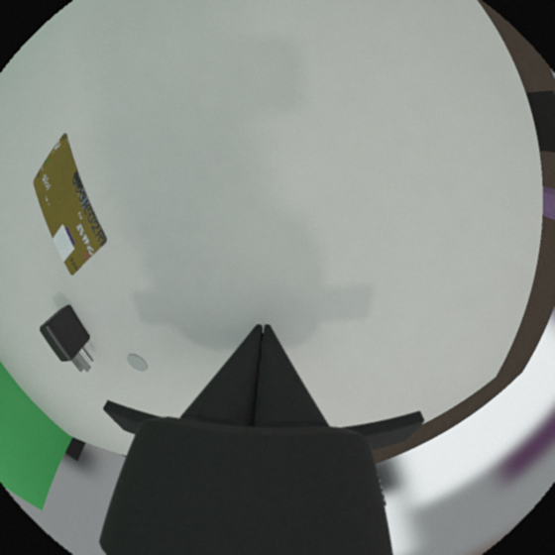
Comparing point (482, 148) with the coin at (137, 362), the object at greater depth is the coin at (137, 362).
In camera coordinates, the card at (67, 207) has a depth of 84 mm.
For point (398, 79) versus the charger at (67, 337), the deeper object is the charger at (67, 337).
